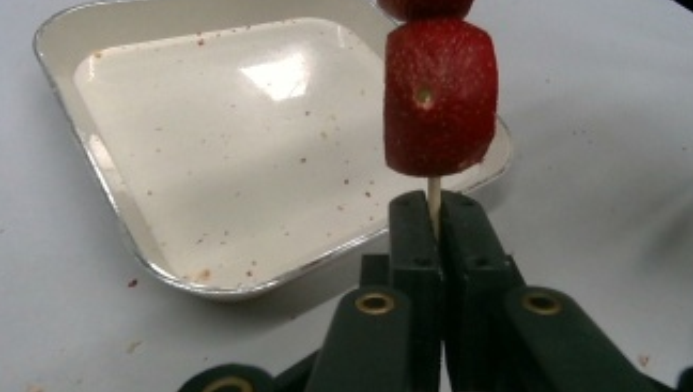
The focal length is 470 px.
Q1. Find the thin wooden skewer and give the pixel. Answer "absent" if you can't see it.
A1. 435,204

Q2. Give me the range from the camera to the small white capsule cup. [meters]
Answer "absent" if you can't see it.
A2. absent

